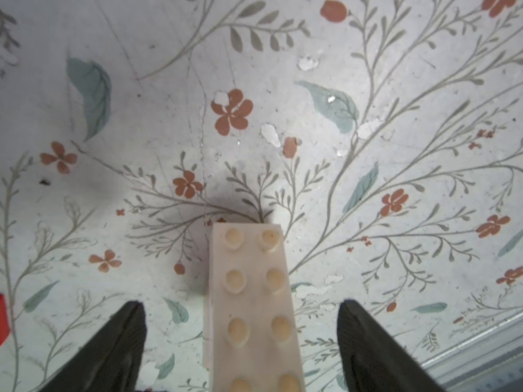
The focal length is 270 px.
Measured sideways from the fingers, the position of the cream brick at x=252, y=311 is 1 mm right.
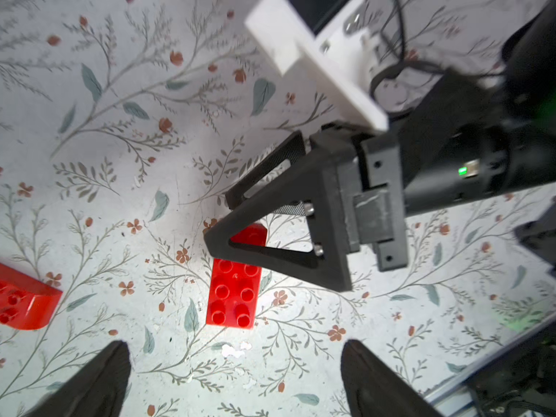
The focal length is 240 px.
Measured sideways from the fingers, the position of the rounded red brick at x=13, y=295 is 176 mm left.
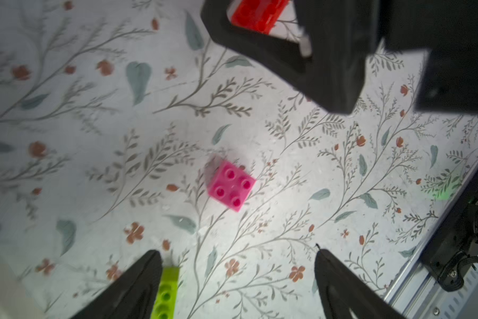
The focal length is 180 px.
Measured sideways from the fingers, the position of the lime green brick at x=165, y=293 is 61 mm left.
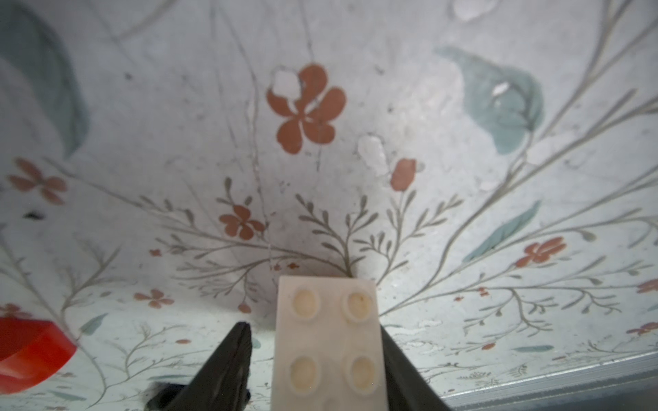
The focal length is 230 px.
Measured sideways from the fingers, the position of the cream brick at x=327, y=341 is 4 mm right.
